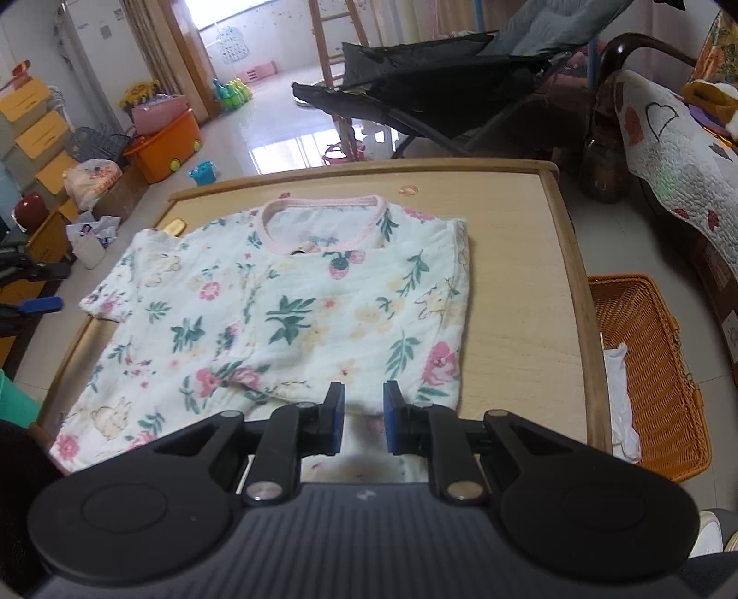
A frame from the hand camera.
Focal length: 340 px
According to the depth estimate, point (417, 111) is 0.637 m from the camera.
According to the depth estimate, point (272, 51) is 3.183 m from the camera.
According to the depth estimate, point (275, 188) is 0.374 m from the camera.
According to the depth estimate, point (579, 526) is 0.039 m from the camera.
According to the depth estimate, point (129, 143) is 1.741 m from the camera.
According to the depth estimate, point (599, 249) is 0.794 m from the camera.
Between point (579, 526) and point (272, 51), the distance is 4.594 m.
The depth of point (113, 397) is 0.226 m.
